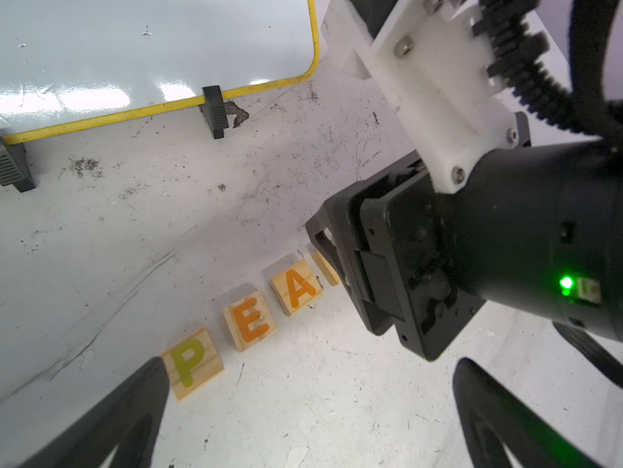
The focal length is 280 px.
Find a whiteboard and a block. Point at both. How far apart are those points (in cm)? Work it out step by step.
Whiteboard: at (49, 46), depth ~ 18.2 cm
Block: at (193, 362), depth ~ 18.0 cm
Difference in the image plane ~ 21.0 cm
Depth difference = 18.2 - 18.0 = 0.2 cm
Total distance = sqrt(difference in the image plane**2 + depth difference**2) = sqrt(21.0**2 + 0.2**2) = 21.0 cm
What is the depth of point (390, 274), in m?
0.10
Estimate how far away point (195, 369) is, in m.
0.18
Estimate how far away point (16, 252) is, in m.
0.19
